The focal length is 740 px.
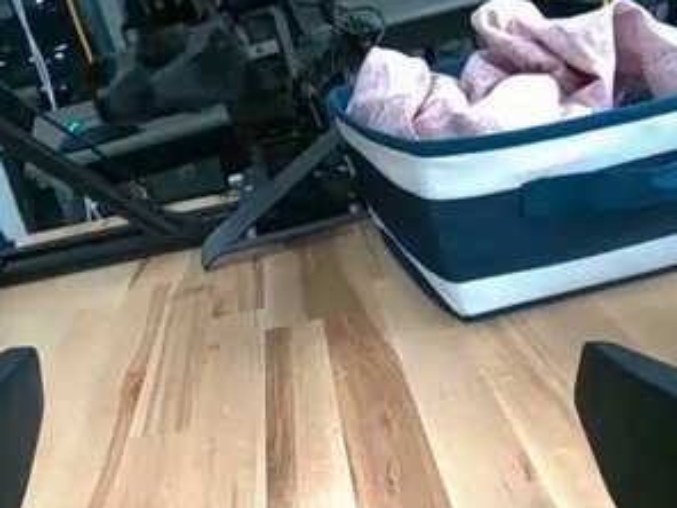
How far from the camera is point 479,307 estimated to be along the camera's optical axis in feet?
1.67

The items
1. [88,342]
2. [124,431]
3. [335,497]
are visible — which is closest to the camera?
[335,497]

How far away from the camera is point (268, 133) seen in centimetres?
73.9

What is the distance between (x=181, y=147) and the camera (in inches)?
42.89

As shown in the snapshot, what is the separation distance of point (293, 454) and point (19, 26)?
10.915 ft

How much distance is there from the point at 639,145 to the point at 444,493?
0.24m

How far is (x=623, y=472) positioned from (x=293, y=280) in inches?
21.31

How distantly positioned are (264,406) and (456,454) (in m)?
0.13

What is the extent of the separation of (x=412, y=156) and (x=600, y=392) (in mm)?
359

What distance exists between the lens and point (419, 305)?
55.4 cm

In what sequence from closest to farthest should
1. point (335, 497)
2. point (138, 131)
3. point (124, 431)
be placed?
1. point (335, 497)
2. point (124, 431)
3. point (138, 131)

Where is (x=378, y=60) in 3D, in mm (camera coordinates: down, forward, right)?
(-147, 569, 29)

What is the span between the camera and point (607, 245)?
0.50 m

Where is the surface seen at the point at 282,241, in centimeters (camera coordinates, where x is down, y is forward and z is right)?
(-1.2, 72.7, -5.7)

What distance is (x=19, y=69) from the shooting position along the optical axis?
324.8 cm

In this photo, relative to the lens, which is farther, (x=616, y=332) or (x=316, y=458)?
(x=616, y=332)

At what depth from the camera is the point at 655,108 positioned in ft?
1.48

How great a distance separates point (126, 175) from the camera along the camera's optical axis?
1.06 metres

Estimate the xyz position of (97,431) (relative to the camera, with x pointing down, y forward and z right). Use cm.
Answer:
(11.5, 46.5, -15.7)

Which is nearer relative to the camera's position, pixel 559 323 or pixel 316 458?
pixel 316 458

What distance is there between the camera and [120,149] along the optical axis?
1.05m

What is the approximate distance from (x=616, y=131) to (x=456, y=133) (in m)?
0.09

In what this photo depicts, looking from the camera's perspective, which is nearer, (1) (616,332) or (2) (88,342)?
(1) (616,332)
